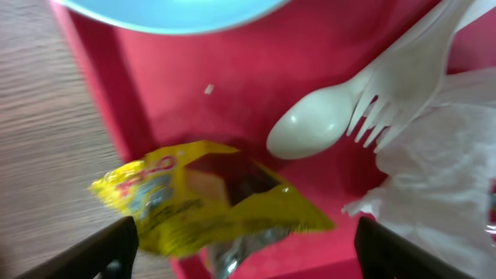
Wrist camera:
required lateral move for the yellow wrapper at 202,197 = left
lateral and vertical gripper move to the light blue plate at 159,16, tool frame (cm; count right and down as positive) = -2.8, -7.3
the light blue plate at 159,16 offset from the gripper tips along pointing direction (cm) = 1.9
